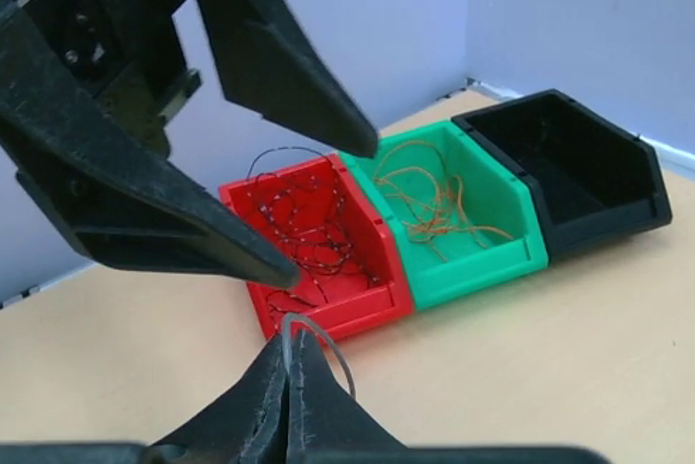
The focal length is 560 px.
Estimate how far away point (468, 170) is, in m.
0.53
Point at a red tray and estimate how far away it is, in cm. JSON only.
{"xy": [308, 206], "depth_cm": 55.4}
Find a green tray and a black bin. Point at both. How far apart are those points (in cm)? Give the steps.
Green tray: at (495, 195), depth ≈ 49.2 cm
Black bin: at (592, 178), depth ≈ 54.3 cm
Gap across the image ≈ 11.4 cm
Depth gap = 54.3 - 49.2 = 5.1 cm
Straight-line distance = sqrt(gap across the image^2 + depth gap^2) = sqrt(11.4^2 + 5.1^2) = 12.5 cm
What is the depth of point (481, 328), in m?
0.46
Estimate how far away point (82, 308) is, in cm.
55.4
